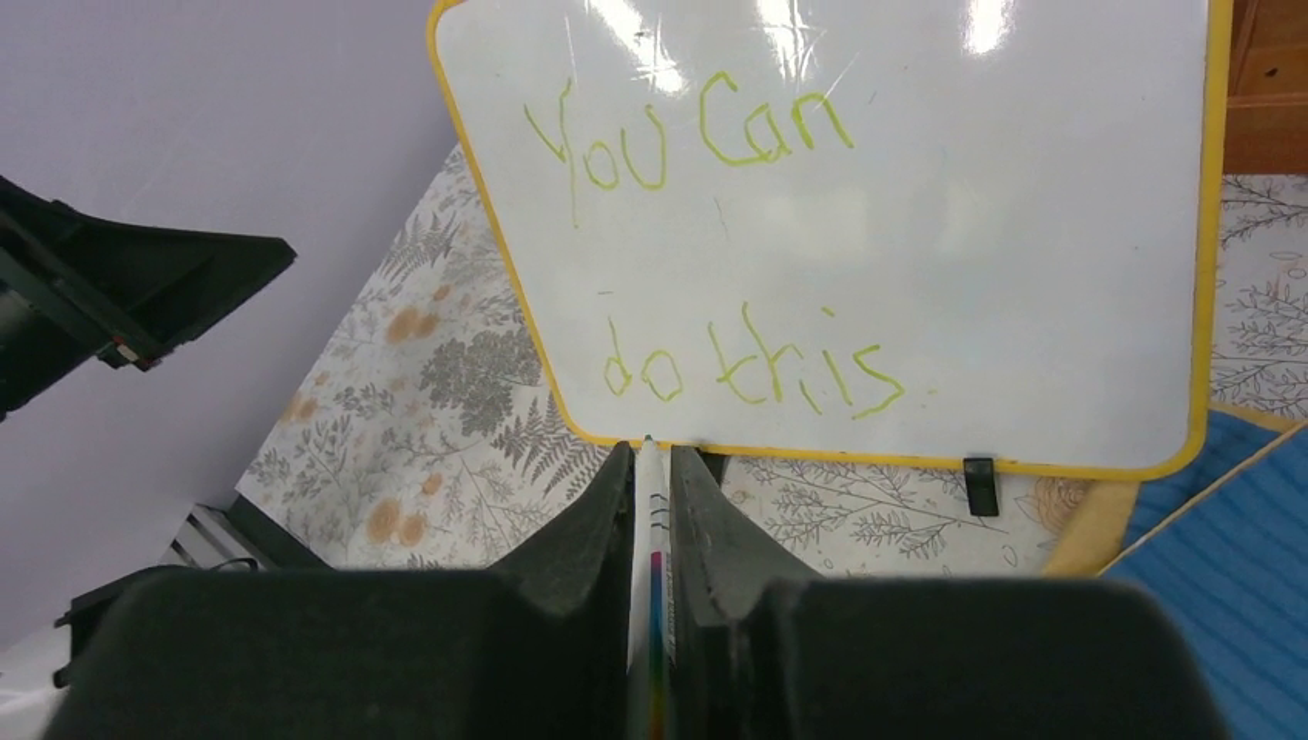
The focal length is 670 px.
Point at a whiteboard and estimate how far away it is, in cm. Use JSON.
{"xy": [852, 207], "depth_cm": 29.2}
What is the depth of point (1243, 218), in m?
0.339
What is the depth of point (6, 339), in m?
0.302
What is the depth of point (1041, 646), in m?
0.031
